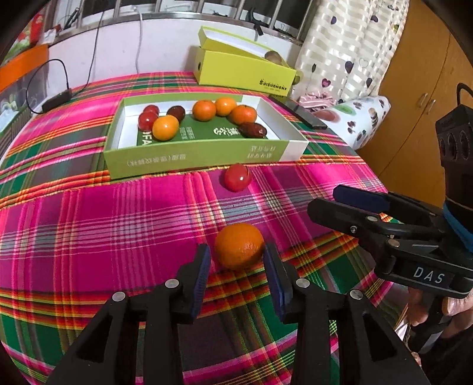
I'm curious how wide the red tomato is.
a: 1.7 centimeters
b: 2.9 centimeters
b

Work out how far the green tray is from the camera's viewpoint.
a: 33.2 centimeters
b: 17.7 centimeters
b

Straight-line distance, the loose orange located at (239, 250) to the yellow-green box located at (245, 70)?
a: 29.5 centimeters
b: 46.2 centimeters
b

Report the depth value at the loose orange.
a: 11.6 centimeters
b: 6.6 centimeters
a

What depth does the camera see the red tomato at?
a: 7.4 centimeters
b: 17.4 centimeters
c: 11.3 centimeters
b

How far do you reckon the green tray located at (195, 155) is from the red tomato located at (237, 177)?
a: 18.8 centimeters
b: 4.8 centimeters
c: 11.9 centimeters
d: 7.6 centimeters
b

